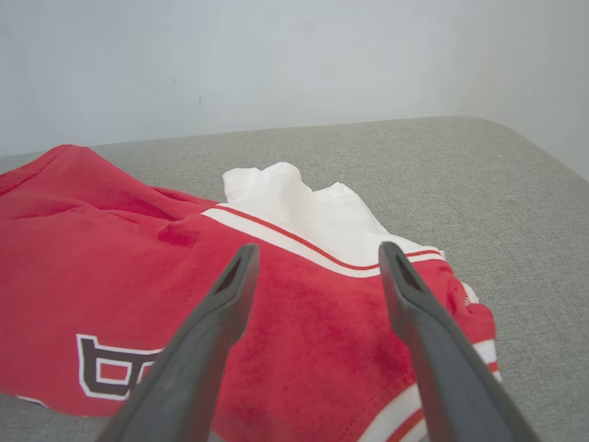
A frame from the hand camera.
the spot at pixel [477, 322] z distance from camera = 11.3 centimetres
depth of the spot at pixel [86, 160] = 27.9 centimetres
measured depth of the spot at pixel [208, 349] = 7.1 centimetres
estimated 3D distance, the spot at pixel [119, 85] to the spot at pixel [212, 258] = 52.6 centimetres
